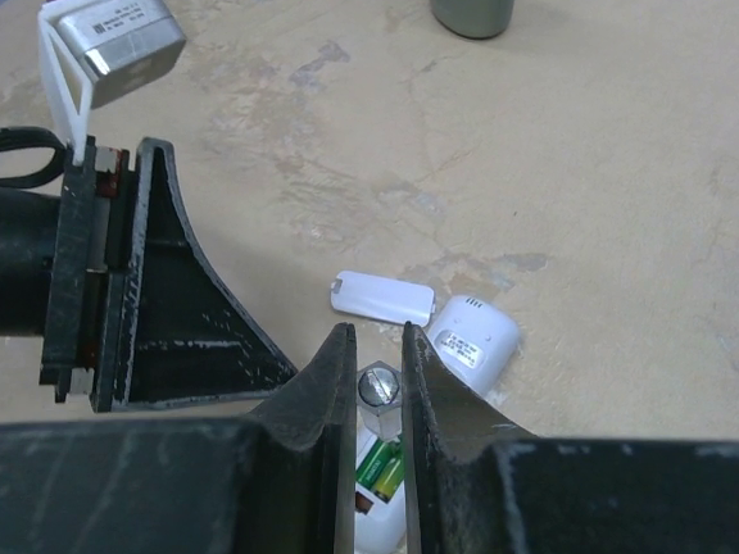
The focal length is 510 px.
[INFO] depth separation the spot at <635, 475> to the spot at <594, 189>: 29.9 cm
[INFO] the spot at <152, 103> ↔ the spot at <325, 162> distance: 16.5 cm
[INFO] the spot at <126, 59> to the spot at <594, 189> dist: 28.0 cm
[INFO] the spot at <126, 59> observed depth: 18.6 cm
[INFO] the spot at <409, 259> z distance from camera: 32.0 cm
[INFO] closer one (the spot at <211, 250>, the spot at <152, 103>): The spot at <211, 250>
